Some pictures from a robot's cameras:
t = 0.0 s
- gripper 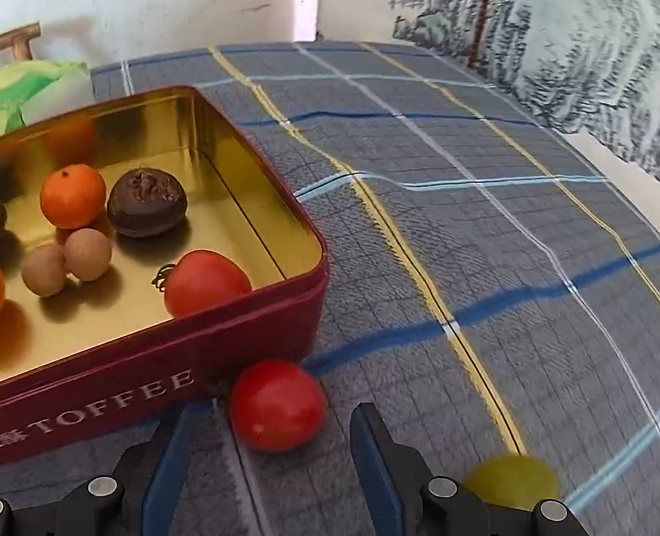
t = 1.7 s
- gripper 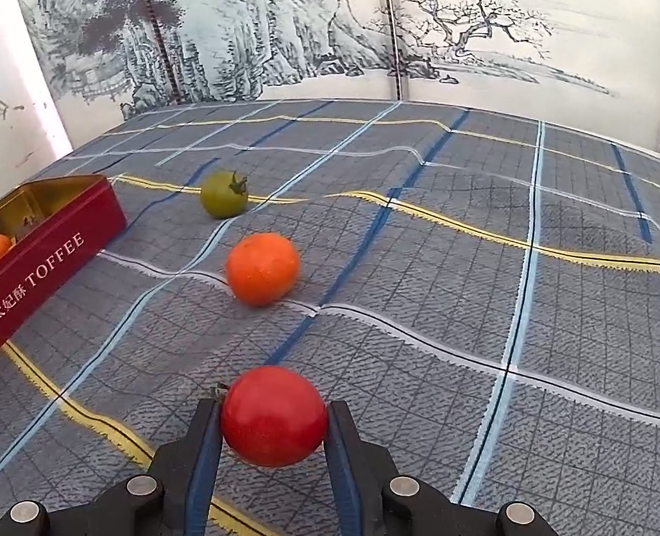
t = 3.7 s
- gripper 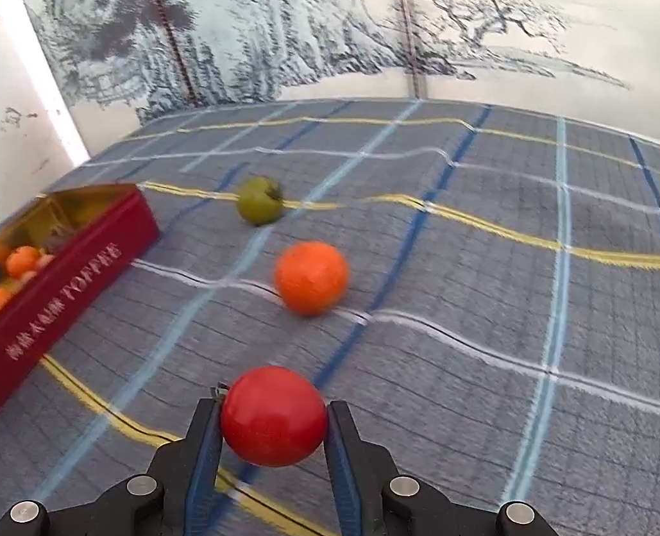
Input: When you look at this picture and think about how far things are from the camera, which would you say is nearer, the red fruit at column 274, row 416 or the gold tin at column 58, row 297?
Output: red fruit
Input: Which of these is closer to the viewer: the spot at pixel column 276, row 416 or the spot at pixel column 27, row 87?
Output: spot at pixel column 276, row 416
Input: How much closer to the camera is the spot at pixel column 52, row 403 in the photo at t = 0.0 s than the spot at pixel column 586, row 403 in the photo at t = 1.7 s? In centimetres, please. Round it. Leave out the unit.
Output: 5
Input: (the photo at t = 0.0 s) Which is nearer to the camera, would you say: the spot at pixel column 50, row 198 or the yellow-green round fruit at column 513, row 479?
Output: yellow-green round fruit at column 513, row 479
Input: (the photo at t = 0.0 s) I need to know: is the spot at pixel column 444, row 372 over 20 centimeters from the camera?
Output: No
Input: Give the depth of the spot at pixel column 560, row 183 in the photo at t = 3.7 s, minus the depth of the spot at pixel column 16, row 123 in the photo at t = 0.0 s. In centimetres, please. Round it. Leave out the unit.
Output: 11
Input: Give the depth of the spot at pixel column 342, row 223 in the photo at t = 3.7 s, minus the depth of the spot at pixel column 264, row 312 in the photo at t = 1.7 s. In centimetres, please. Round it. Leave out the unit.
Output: 8
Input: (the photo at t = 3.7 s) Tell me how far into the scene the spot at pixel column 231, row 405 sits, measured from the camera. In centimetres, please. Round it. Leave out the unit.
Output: 10
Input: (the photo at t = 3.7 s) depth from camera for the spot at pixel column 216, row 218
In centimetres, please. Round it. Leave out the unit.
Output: 33
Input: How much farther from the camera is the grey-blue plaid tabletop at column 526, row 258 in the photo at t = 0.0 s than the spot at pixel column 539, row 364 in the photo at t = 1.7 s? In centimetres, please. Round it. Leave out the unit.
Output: 6
